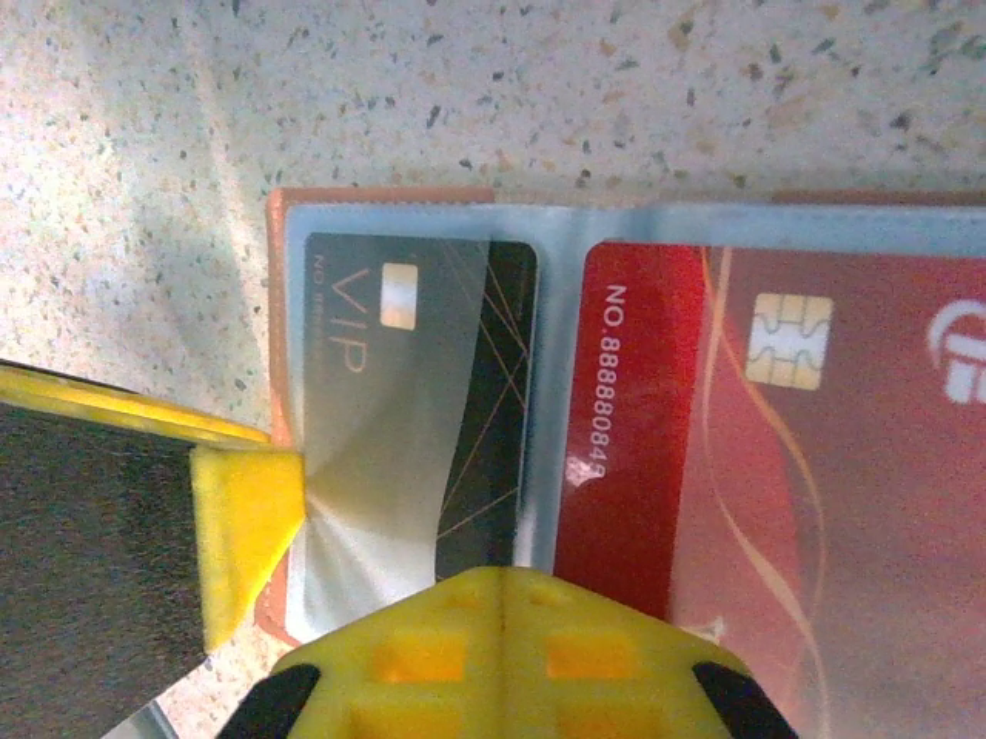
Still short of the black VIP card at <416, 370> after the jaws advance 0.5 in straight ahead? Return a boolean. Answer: True
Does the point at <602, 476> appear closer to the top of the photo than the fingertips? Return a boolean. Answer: True.
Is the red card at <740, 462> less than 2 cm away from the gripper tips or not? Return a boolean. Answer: False
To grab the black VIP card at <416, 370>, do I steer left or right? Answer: Left.
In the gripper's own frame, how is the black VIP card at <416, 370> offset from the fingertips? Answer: Left: 0.6 in / up: 1.1 in / forward: 1.0 in.
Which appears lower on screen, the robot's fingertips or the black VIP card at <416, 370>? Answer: The robot's fingertips.
